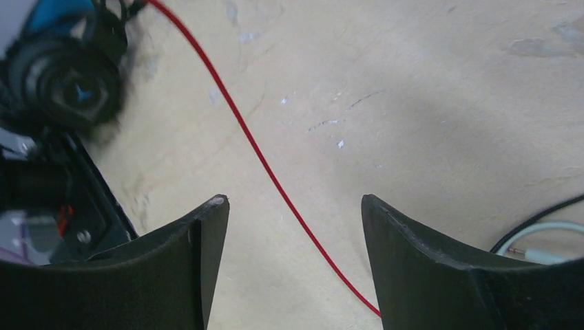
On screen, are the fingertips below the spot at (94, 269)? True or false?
false
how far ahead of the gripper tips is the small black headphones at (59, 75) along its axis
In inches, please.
7.3
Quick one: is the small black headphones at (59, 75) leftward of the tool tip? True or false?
true
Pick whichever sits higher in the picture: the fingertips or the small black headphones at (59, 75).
the small black headphones at (59, 75)
